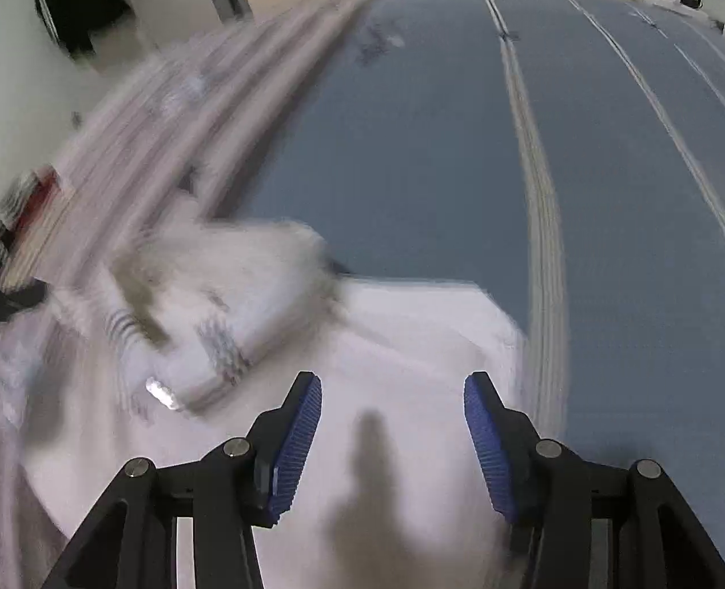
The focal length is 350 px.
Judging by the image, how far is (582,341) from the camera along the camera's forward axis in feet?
0.58

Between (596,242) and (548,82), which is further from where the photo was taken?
(548,82)

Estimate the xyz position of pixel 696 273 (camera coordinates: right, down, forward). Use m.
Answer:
(0.240, -0.014, 0.169)

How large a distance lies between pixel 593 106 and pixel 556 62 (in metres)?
0.12

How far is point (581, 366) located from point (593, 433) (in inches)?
1.57

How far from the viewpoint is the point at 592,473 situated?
0.06 metres

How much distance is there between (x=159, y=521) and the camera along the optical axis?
55mm

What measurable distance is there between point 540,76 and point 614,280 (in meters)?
0.29

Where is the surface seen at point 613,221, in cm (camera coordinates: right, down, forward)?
(18.6, -5.5, 21.0)

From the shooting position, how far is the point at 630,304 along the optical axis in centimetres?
17.8

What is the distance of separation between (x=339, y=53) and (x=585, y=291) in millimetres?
504

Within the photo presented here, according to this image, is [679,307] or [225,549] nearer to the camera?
[225,549]

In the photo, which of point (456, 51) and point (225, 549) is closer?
point (225, 549)

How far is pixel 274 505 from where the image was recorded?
0.210 feet

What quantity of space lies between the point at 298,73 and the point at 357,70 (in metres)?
0.10

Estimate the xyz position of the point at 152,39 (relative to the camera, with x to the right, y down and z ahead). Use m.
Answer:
(-1.610, -1.840, 1.738)

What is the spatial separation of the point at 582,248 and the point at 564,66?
0.31 m

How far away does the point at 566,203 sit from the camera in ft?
0.74

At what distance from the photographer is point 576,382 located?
0.542 feet

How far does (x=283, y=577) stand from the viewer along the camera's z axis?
0.15 meters

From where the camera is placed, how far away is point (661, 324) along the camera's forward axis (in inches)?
6.48

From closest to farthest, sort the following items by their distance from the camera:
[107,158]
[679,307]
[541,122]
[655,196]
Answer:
[679,307] < [655,196] < [541,122] < [107,158]

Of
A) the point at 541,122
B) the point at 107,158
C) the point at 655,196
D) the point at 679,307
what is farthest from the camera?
the point at 107,158
